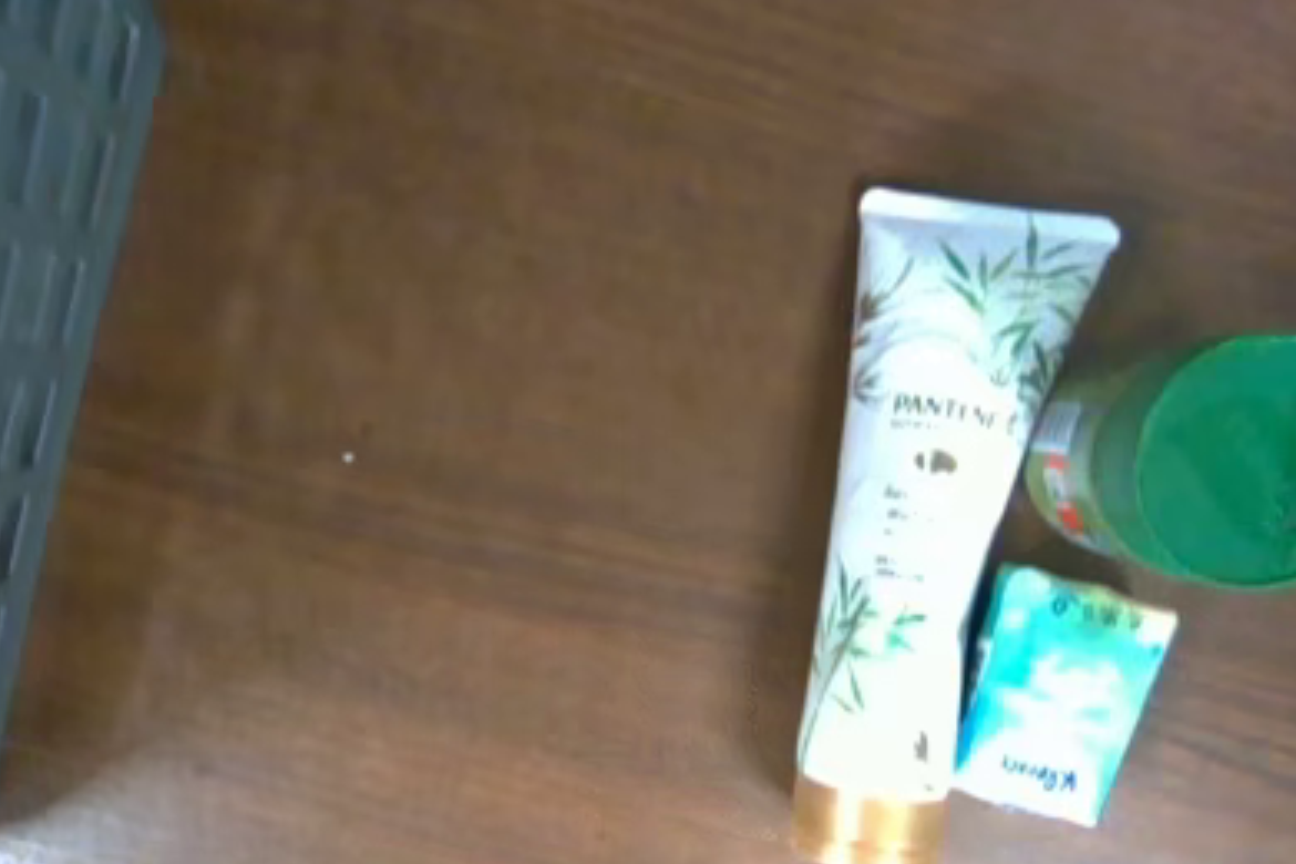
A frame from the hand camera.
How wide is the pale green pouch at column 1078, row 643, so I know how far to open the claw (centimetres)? 5.1 cm
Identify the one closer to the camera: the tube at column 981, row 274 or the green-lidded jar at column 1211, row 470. the green-lidded jar
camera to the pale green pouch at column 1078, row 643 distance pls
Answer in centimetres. 33.5 cm
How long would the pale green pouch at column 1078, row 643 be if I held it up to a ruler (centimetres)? 7.5 cm
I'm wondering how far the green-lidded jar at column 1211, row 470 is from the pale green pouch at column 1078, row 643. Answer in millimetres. 78 mm
